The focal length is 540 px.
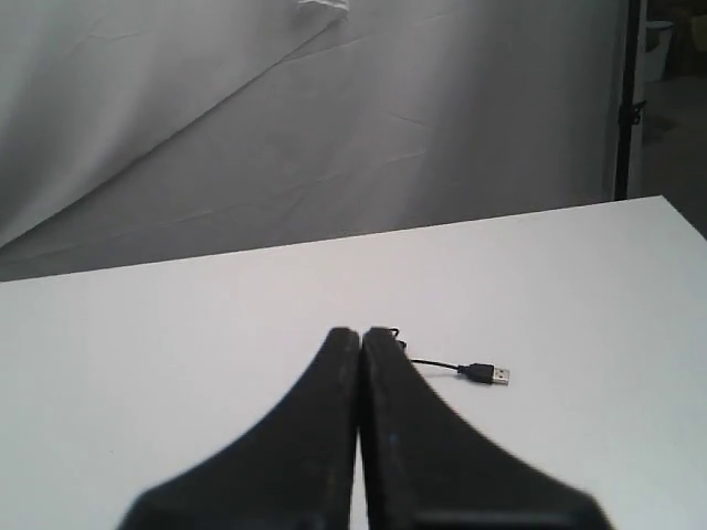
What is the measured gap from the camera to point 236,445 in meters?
0.069

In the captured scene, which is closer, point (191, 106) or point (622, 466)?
point (622, 466)

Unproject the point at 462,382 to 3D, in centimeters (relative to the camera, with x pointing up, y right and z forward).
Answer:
(-10.6, 8.4, 41.6)

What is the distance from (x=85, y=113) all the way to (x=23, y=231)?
290 mm

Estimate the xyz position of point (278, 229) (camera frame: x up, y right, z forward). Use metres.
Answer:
(0.028, -0.142, 1.046)

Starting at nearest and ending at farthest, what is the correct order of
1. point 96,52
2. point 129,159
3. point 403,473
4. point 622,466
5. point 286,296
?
point 403,473 → point 622,466 → point 286,296 → point 96,52 → point 129,159

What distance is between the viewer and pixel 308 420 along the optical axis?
77 mm

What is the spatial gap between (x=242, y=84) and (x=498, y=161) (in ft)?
1.518

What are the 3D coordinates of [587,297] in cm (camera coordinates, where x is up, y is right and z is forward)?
(-4.7, 20.3, 47.4)

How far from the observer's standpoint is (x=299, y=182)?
999mm

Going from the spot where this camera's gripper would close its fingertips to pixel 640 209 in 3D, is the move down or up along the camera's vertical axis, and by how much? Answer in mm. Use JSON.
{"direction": "up", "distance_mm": 70}

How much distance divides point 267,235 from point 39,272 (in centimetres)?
47.6

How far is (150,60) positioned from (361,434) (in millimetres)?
934

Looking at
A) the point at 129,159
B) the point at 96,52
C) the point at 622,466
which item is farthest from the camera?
the point at 129,159

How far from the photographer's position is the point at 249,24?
0.873 meters

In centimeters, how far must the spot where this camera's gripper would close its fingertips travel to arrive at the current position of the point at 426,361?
31.9

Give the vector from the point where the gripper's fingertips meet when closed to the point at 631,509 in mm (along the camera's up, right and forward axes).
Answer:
(-118, 157, 192)

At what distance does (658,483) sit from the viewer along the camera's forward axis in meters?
0.322

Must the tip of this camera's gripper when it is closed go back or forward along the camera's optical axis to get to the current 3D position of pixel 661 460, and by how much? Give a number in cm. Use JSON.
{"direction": "forward", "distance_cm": 21.4}

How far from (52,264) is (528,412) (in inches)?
40.14

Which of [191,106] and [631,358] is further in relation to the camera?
[191,106]

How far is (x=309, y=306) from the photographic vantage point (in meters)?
0.536

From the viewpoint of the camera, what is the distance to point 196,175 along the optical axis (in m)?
1.000

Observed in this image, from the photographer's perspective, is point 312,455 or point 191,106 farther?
point 191,106

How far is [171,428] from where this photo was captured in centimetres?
43.2

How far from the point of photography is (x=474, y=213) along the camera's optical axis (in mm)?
1012

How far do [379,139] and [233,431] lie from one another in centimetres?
64.1
